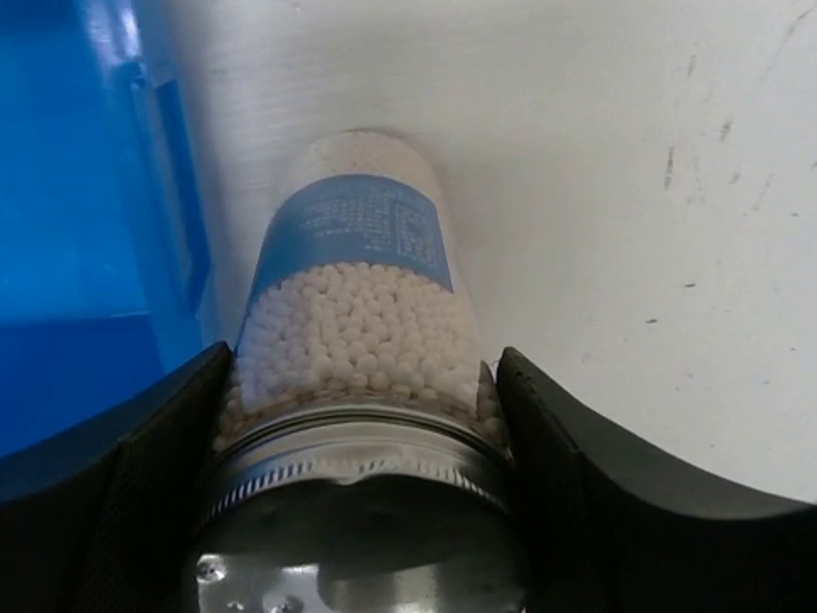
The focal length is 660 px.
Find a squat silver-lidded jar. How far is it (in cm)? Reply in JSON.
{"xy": [354, 556], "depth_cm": 9.7}
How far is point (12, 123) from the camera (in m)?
0.224
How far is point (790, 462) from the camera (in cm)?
33.7
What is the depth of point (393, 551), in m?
0.097
